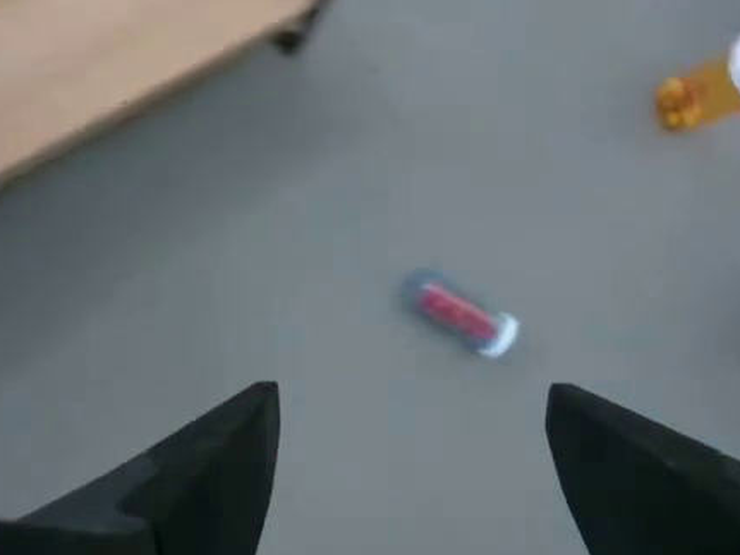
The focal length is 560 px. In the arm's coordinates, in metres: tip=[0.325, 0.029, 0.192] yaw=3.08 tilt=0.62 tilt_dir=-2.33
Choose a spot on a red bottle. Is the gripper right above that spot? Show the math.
Red bottle: at (464, 317)
Going straight down, the gripper lands at: (231, 387)
Error right in the image: about 0.124 m
Error up in the image: about 0.038 m
Image right, in the arm's axes = (cos(yaw), sin(yaw)) = (cos(3.08), sin(3.08)) = (-0.998, 0.062)
Image up, in the arm's axes = (-sin(yaw), cos(yaw)) = (-0.062, -0.998)
Move = error right * image right + error up * image up = 0.124 * (-0.998, 0.062) + 0.038 * (-0.062, -0.998) = (-0.126, -0.030) m
Target = tip + move = (0.325, 0.029) + (-0.126, -0.030) = (0.199, -0.001) m
Distance to move = sqrt((-0.126)^2 + (-0.030)^2) = 0.130 m
Lined up (within 0.02 m)? 0.130 >= 0.02, so no
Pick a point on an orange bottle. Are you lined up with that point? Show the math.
Orange bottle: at (720, 85)
Going straight down, the gripper lands at: (231, 387)
Error right in the image: about 0.292 m
Error up in the image: about 0.189 m
Image right, in the arm's axes = (cos(yaw), sin(yaw)) = (cos(3.08), sin(3.08)) = (-0.998, 0.062)
Image up, in the arm's axes = (-sin(yaw), cos(yaw)) = (-0.062, -0.998)
Move = error right * image right + error up * image up = 0.292 * (-0.998, 0.062) + 0.189 * (-0.062, -0.998) = (-0.303, -0.171) m
Target = tip + move = (0.325, 0.029) + (-0.303, -0.171) = (0.022, -0.142) m
Distance to move = sqrt((-0.303)^2 + (-0.171)^2) = 0.348 m
Lined up (within 0.02 m)? 0.348 >= 0.02, so no
